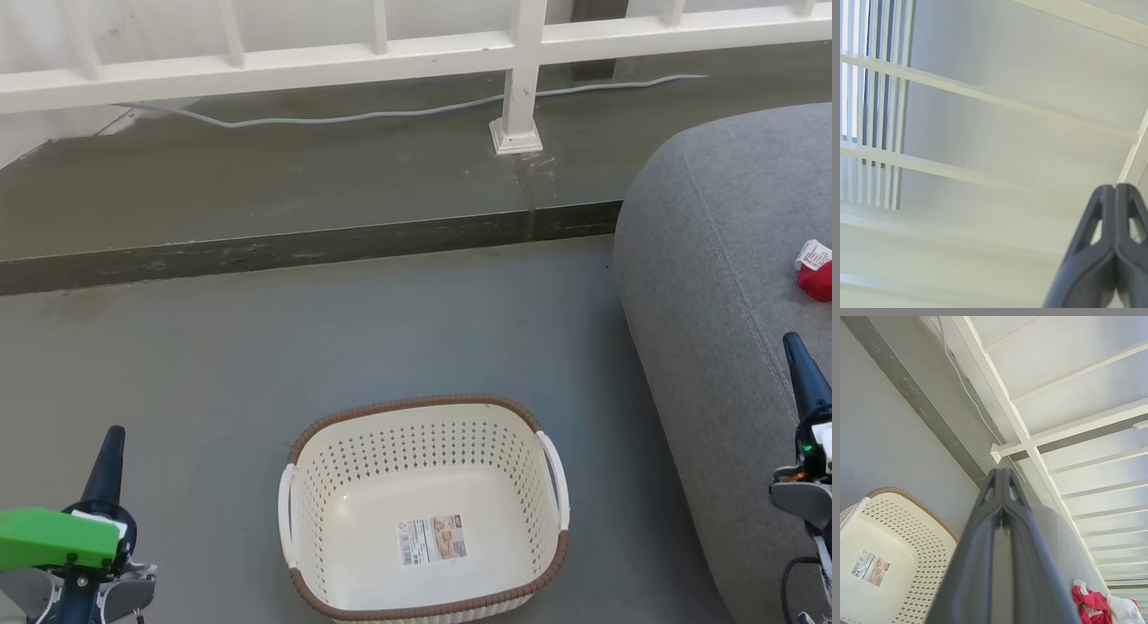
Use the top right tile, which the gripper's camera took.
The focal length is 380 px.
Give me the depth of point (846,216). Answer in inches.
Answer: 37.3
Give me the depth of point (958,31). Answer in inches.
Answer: 36.9
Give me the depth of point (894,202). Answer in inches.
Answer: 41.9
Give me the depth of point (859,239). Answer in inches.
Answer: 42.6
